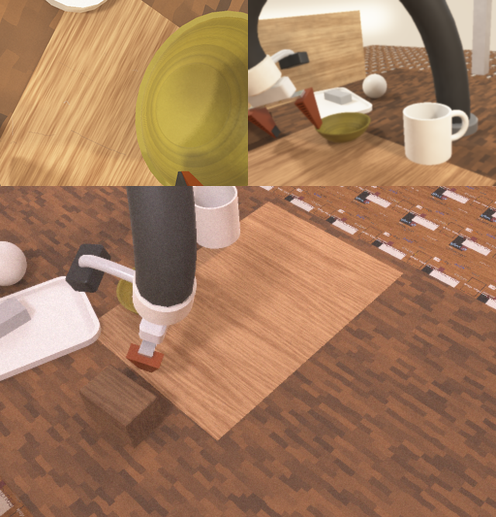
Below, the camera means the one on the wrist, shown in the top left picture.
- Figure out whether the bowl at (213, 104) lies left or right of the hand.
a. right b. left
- a
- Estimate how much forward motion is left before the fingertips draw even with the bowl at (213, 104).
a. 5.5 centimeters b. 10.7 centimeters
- a
